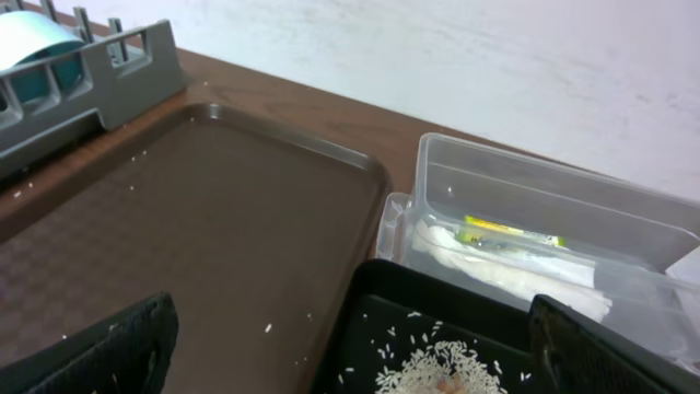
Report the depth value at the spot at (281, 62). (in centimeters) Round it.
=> It's 61 centimeters away.
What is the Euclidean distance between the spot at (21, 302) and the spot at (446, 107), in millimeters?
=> 567 millimeters or so.
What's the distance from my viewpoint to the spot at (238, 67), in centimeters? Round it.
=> The depth is 63 centimeters.
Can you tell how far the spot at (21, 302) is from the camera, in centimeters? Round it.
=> The camera is 26 centimeters from the spot at (21, 302).
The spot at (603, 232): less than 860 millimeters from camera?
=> yes
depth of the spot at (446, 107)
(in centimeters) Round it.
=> Depth: 59 centimeters.
